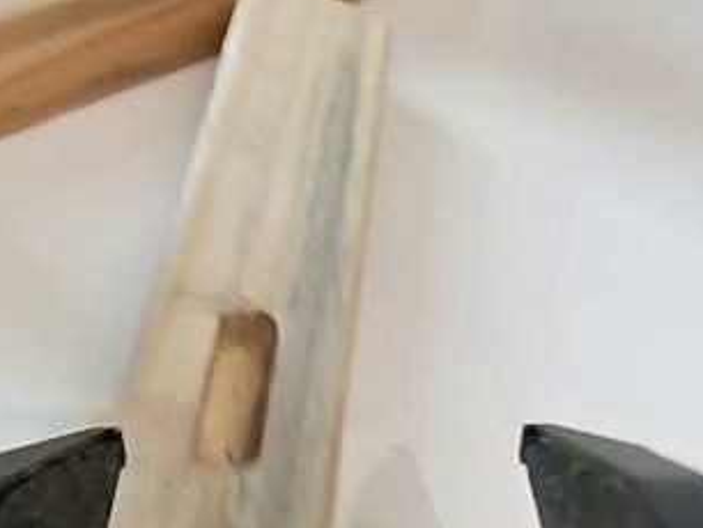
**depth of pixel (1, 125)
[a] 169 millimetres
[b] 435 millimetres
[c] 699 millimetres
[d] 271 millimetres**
a

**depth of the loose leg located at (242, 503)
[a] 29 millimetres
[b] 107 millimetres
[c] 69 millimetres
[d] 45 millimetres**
b

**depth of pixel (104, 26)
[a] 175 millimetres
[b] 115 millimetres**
a

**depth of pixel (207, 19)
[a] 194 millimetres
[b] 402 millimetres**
a

